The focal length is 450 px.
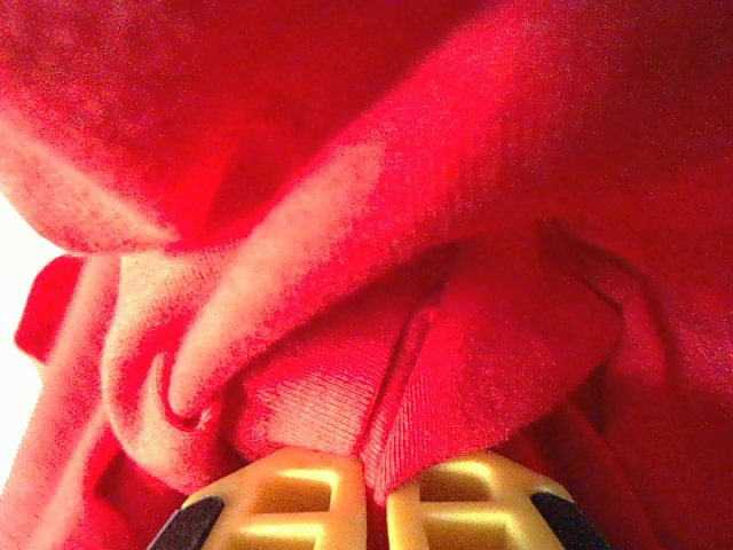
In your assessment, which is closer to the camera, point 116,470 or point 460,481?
point 460,481

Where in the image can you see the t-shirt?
[458,229]

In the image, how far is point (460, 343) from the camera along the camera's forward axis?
0.07m

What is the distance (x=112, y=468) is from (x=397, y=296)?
0.241 feet

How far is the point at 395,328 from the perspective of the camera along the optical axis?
0.244ft

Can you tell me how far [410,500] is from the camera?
0.206 feet

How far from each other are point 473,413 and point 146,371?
6.0 cm

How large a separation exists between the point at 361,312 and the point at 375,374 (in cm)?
1.1

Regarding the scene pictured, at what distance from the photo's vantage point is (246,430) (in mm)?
79

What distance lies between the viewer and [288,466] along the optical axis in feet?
0.24

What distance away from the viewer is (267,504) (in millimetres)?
66

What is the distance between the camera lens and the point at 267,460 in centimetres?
7.5

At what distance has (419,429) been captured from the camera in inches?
2.63

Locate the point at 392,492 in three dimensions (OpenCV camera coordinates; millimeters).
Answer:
(3, 32, 65)

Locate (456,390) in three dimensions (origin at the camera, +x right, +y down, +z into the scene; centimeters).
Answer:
(1.3, 1.8, 6.8)
